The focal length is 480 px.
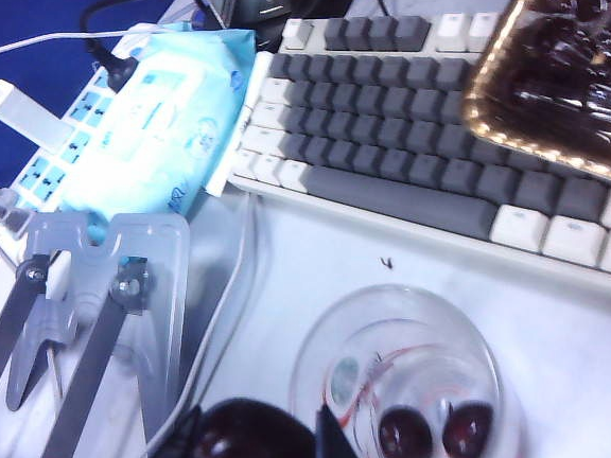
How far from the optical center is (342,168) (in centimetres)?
29.9

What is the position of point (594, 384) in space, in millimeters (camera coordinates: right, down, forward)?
(131, 70, 221)

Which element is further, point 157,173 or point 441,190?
point 157,173

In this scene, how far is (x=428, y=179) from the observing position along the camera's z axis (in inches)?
10.20

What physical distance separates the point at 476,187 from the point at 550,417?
11.3 cm

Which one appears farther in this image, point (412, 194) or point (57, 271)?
point (57, 271)

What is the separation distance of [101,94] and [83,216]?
0.168 m

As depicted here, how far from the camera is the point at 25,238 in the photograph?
439 mm

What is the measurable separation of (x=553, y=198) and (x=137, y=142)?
311mm

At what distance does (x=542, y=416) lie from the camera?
0.737ft

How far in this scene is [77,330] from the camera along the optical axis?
37.9cm

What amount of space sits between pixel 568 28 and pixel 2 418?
1.570 ft

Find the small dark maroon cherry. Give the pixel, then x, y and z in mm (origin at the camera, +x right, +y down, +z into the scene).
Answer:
[249,441], at (-10, 39, 90)

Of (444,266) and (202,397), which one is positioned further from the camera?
(202,397)

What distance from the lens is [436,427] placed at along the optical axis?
22.5 centimetres

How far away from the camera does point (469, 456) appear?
0.211 metres

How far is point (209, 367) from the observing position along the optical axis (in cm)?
32.7

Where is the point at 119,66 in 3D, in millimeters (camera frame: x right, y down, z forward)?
(-176, -154, 457)
